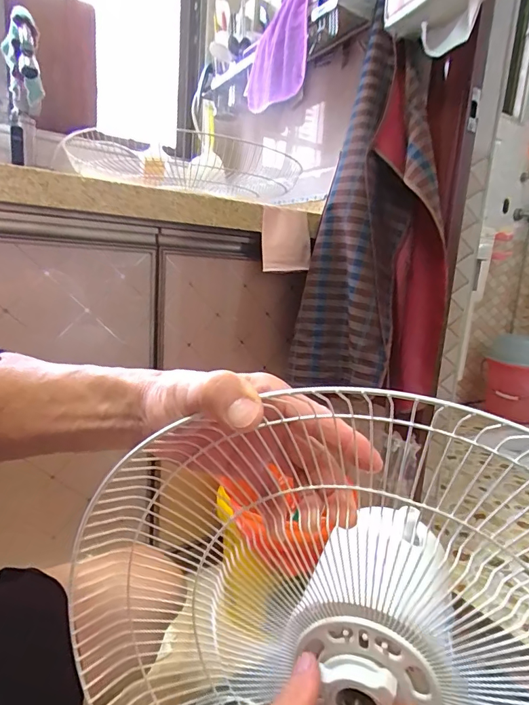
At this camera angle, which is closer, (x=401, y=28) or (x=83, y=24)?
(x=401, y=28)

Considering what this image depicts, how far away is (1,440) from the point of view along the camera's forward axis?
0.319m

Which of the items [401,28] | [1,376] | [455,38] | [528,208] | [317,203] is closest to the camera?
[1,376]

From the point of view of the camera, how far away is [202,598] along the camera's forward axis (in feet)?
1.146

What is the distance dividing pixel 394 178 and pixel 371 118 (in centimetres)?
11.1

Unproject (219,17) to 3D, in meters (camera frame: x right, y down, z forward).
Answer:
(-0.122, -0.904, 1.182)

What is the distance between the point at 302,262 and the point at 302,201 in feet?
0.954

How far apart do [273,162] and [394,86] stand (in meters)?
0.963

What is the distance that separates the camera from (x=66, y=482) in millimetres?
760

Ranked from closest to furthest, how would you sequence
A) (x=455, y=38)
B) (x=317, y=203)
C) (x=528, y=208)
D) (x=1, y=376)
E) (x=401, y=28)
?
(x=1, y=376)
(x=455, y=38)
(x=401, y=28)
(x=317, y=203)
(x=528, y=208)

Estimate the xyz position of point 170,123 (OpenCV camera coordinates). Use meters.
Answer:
(-0.303, -0.740, 1.414)

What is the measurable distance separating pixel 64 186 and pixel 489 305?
7.261ft

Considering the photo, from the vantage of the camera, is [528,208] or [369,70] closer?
[369,70]

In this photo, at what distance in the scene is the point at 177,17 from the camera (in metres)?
1.400

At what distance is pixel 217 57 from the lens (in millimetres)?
1181

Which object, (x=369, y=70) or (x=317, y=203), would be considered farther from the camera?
(x=317, y=203)

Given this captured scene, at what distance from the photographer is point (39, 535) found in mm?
742

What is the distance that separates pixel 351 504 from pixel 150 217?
0.600m

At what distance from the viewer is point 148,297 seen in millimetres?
778

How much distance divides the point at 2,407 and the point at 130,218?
1.556 feet

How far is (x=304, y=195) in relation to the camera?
3.512ft

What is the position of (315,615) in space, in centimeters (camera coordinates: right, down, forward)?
(3.5, 17.9, 29.8)

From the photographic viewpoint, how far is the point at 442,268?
74.3cm
